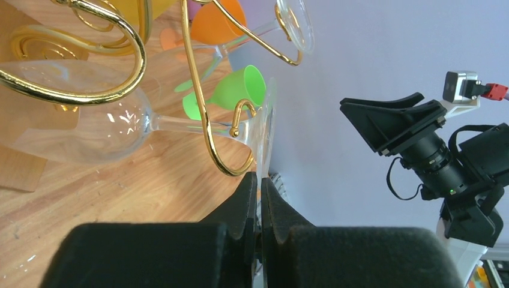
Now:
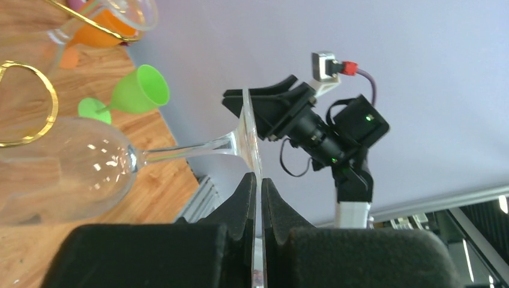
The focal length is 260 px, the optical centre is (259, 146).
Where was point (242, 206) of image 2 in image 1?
on the gripper
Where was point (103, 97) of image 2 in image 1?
[202, 89]
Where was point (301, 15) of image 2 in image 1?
[414, 21]
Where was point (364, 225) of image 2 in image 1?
[468, 271]
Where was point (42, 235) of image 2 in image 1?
[148, 213]
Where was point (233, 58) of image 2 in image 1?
[327, 61]
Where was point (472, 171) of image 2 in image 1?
out of view
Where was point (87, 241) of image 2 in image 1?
on the gripper
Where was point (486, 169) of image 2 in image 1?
out of view
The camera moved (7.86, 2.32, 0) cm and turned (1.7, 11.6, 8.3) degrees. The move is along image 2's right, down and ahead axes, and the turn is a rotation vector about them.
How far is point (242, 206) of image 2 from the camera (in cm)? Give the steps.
Same point in image 1: it moves with the camera, so can't triangulate
Depth by eye ≈ 9.5 cm
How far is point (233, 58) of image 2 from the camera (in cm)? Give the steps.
Same point in image 1: (327, 61)
Lens distortion: small
Corrected for the turn = (327, 61) rotated by (-1.7, -11.6, -8.3) degrees = (261, 67)
Shift in x = 261 - 233 = 28 px
Pixels from centre = 261 - 259 = 2 px
Depth = (focal length * move right - pixels from centre * move ahead) / shift = (260 * 7.86 - 2 * 0) / 28 = (2043.6 - 0) / 28 = 2043.6 / 28 = 73.0 cm
